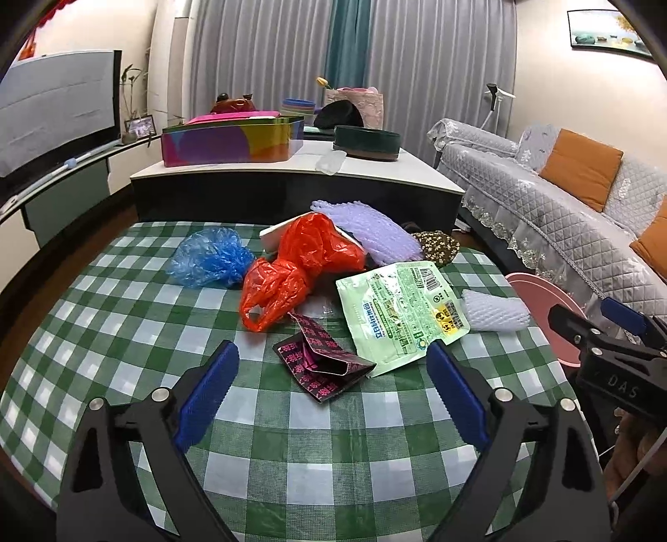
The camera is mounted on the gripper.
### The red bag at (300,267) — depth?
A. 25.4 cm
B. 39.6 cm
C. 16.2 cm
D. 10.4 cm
A

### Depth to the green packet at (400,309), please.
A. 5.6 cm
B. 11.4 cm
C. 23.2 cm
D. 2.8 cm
C

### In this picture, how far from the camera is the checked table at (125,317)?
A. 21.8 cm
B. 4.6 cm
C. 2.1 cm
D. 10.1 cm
A

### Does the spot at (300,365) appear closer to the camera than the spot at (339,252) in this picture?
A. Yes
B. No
A

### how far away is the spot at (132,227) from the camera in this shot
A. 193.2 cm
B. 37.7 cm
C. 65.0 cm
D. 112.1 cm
B

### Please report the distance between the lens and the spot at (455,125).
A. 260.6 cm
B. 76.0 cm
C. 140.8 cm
C

